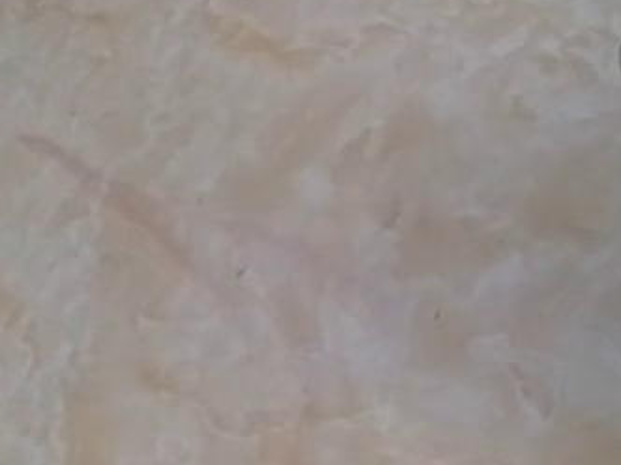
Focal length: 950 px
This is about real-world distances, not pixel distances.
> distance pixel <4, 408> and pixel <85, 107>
around 12.9 centimeters
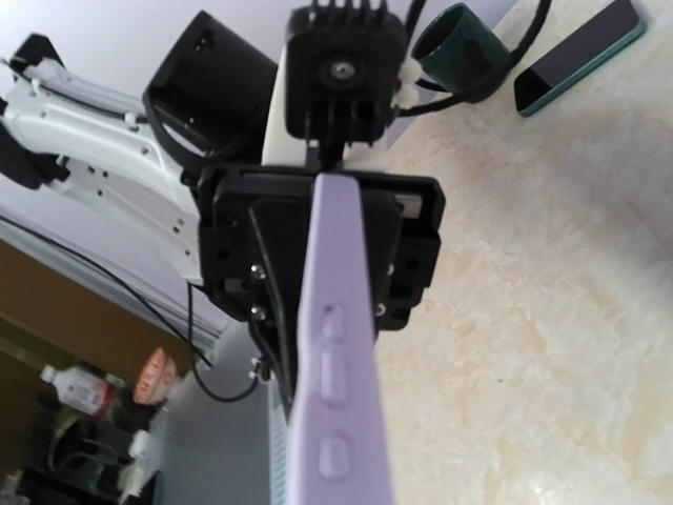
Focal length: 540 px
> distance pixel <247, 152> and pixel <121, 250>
around 63.6 centimeters
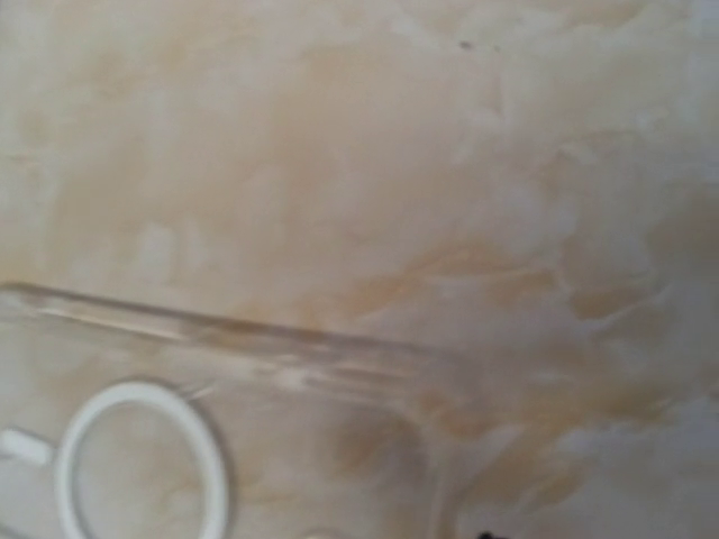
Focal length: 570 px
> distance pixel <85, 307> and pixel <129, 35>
around 8.8 centimeters
